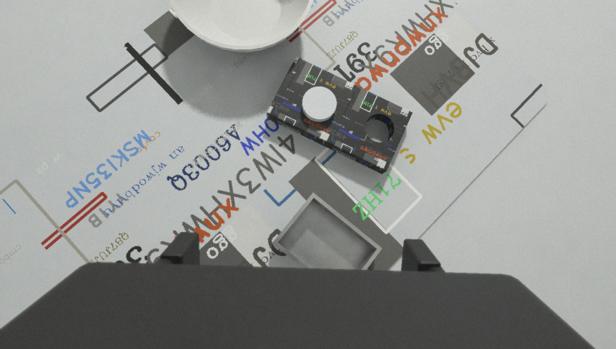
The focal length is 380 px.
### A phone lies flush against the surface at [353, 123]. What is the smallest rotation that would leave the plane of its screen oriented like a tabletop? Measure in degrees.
0

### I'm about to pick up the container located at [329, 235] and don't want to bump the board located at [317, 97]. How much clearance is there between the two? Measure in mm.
43

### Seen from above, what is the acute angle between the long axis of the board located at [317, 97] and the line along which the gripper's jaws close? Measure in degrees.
24

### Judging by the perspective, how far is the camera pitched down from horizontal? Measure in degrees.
79

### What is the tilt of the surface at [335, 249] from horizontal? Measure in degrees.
0

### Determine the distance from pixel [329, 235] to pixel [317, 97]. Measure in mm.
110

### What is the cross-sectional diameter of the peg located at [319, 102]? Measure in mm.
27

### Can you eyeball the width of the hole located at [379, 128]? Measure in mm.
24

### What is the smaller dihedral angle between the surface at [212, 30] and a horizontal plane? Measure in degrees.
41

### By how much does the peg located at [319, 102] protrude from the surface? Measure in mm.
7

